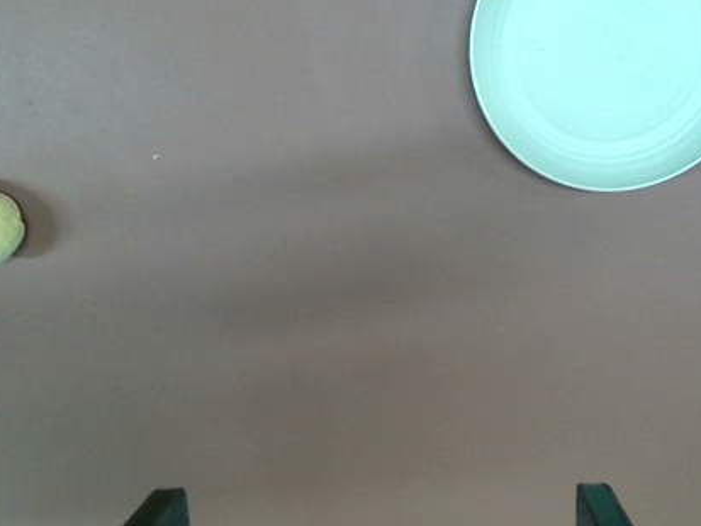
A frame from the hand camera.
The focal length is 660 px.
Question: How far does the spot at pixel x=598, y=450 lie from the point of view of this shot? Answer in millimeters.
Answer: 606 millimeters

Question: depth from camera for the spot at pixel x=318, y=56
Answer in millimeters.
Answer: 550 millimeters

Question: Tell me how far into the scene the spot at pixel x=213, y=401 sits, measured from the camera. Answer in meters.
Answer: 0.67 meters

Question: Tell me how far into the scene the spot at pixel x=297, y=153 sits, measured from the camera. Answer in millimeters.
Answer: 579 millimeters

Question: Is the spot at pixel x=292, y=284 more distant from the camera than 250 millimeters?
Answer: yes

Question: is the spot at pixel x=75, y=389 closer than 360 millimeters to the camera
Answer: no

